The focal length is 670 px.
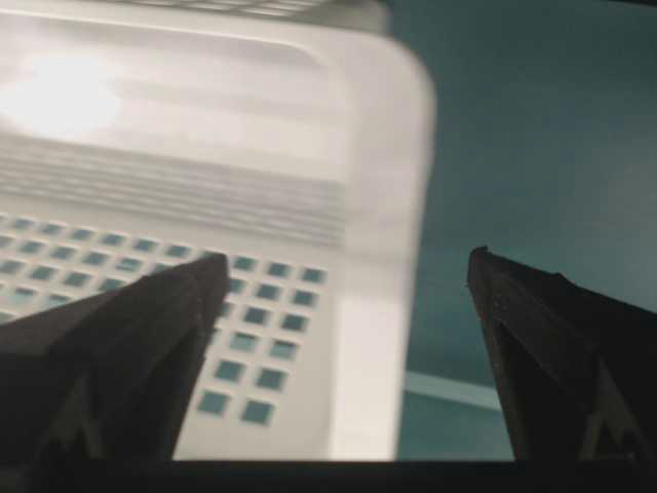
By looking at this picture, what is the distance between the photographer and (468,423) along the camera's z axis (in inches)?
12.91

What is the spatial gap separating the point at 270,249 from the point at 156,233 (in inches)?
2.06

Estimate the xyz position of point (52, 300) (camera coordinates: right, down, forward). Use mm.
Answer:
(-107, 18, 264)

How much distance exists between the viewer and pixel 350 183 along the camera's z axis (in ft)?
0.481

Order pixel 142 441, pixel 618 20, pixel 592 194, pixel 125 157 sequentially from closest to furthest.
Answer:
pixel 142 441 < pixel 618 20 < pixel 592 194 < pixel 125 157

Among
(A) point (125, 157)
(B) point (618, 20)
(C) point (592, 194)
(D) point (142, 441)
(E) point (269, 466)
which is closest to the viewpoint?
(E) point (269, 466)

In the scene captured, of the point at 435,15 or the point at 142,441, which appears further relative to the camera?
the point at 435,15

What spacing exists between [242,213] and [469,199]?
0.322ft

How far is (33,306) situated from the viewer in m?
0.258

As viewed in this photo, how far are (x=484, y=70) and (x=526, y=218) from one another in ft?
0.205

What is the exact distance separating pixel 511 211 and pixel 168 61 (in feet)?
0.495

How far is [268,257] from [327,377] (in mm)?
73

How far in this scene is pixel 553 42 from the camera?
0.236 meters

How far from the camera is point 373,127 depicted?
13.8cm

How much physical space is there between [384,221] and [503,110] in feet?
0.406

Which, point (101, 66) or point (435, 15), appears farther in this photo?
point (101, 66)

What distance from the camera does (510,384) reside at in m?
0.134

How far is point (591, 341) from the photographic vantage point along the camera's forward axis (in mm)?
94

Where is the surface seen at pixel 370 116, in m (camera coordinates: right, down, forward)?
(0.009, -0.029, 0.137)

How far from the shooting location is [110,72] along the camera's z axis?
27.7cm

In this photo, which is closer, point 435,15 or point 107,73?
point 435,15

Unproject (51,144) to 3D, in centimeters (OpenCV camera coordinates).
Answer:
(-12.3, -5.0, 30.0)

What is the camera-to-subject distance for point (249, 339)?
0.254 metres
